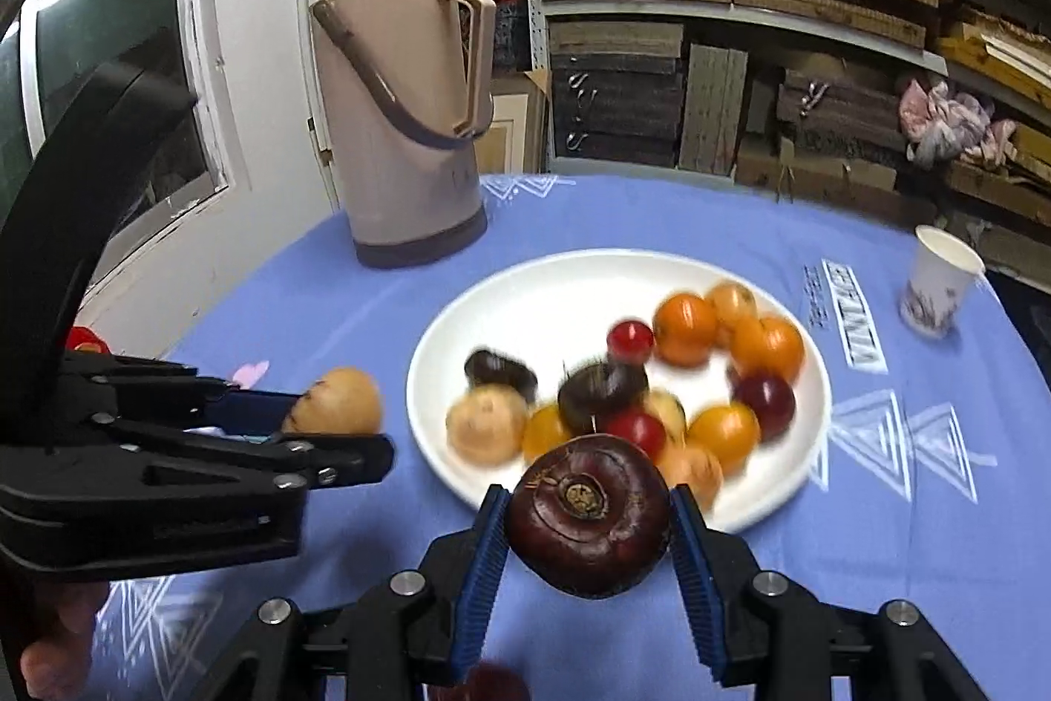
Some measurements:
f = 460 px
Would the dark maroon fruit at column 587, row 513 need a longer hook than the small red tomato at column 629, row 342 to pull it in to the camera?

no

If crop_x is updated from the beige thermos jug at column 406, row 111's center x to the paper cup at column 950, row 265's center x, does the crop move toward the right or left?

right

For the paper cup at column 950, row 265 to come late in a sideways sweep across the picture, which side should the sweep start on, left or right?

left

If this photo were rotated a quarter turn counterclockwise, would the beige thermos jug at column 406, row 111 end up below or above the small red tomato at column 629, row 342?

below

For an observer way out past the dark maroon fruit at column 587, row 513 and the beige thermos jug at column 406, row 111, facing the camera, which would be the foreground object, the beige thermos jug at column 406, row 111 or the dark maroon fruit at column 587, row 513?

the beige thermos jug

